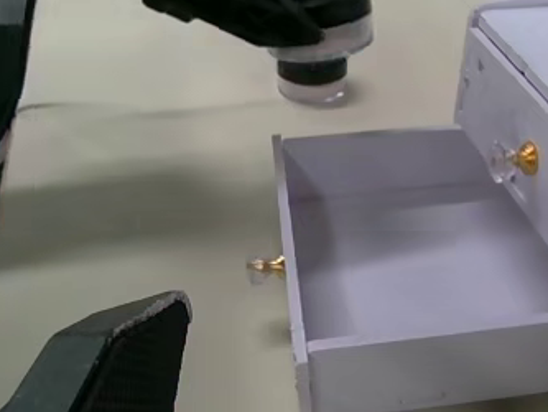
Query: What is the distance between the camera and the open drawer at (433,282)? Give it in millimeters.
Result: about 319 millimeters
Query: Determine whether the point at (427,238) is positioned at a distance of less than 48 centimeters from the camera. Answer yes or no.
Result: yes
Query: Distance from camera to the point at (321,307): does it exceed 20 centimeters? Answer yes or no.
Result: yes
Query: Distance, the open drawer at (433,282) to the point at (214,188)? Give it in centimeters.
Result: about 14.7 centimeters
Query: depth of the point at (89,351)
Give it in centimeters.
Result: about 7.1 centimeters
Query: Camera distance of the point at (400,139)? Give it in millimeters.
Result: about 337 millimeters
